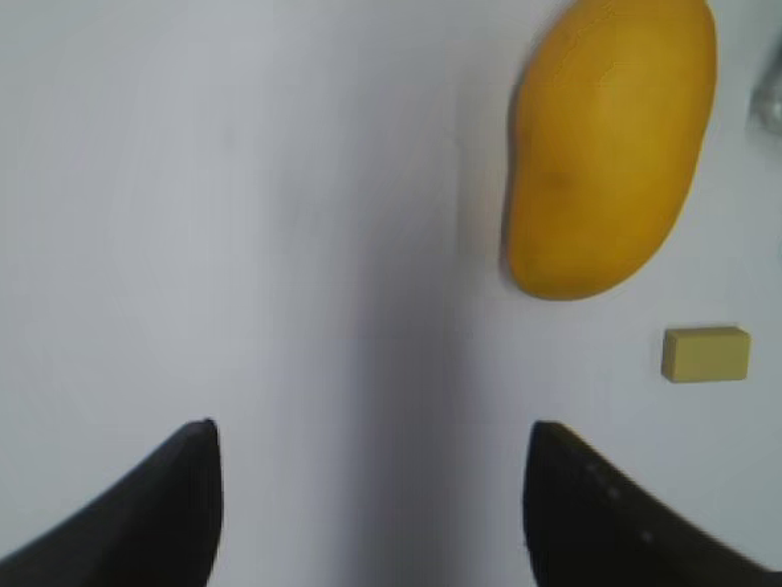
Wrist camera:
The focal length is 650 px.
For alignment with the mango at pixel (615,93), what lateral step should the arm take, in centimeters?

7.7cm to the right.

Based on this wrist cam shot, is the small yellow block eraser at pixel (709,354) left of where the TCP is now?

No.

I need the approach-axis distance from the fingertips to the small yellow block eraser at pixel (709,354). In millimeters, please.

151mm.

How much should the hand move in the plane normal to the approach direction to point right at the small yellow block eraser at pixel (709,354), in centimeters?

14.4cm to the right, 4.6cm down.

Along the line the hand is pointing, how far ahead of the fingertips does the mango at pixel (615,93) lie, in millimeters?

117mm.

